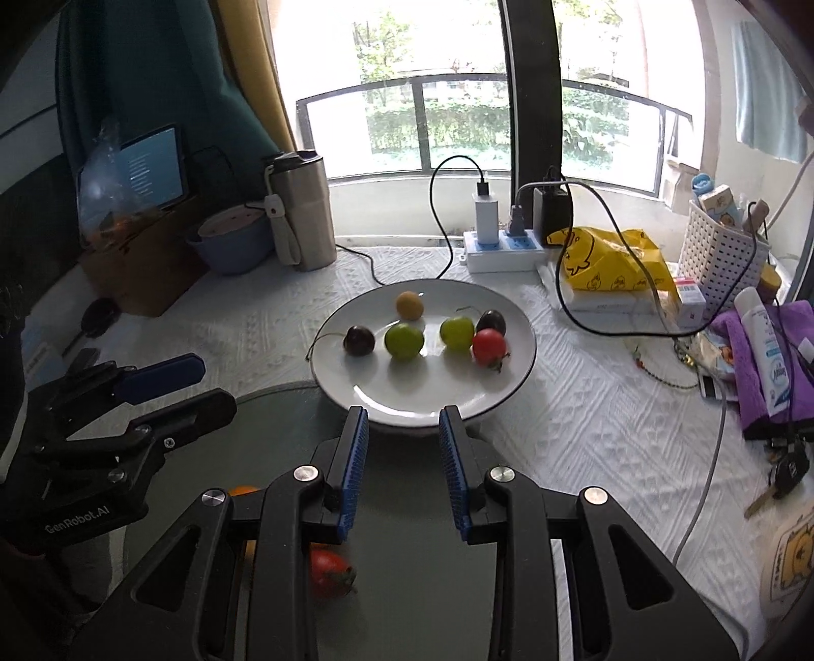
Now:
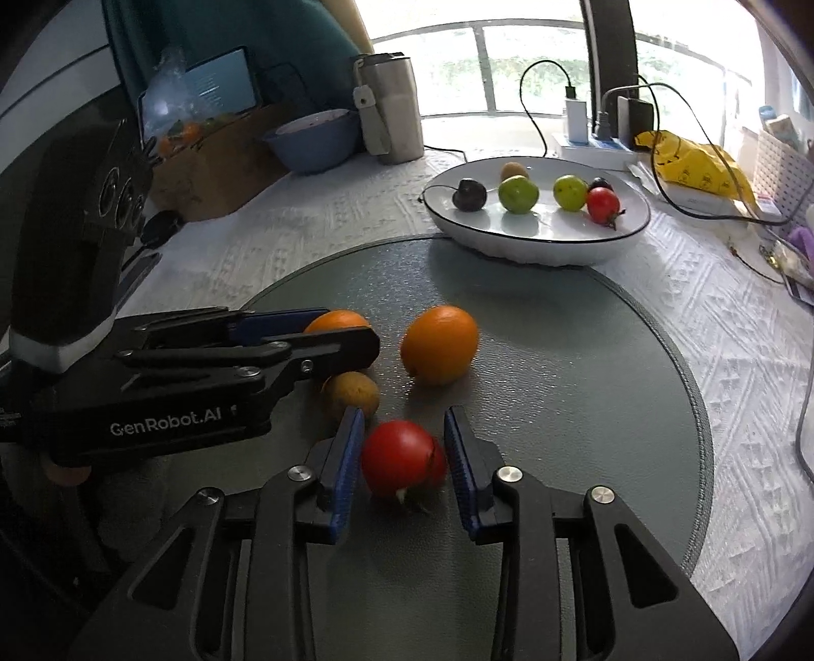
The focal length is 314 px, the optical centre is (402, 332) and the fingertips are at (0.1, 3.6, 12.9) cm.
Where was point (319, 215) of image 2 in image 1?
[232, 341]
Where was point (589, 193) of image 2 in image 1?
[476, 335]
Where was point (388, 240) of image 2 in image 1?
[285, 386]
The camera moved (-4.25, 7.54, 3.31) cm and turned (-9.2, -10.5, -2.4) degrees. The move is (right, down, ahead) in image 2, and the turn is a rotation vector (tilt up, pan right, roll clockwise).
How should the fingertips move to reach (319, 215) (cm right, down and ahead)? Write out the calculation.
Same point in image 1: (232, 341)
Lens distortion: too large to triangulate
Depth ≈ 31.6 cm
Right of the camera ≈ -9.0 cm
Down from the camera ≈ -12.7 cm
From the fingertips = (right, down, depth) − fingertips = (-9.0, -12.7, 31.6) − (0.1, 3.6, 12.9) = (-9.1, -16.3, 18.7) cm
Between the fingers? no
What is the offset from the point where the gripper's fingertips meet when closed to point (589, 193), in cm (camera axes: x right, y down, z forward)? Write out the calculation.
Same point in image 1: (476, 335)
Lens distortion: too large to triangulate
Depth ≈ 19.1 cm
Right of the camera ≈ 14.3 cm
Down from the camera ≈ -10.6 cm
From the fingertips = (right, down, depth) − fingertips = (14.3, -10.6, 19.1) − (0.1, 3.6, 12.9) = (14.2, -14.2, 6.2) cm
Between the fingers? no
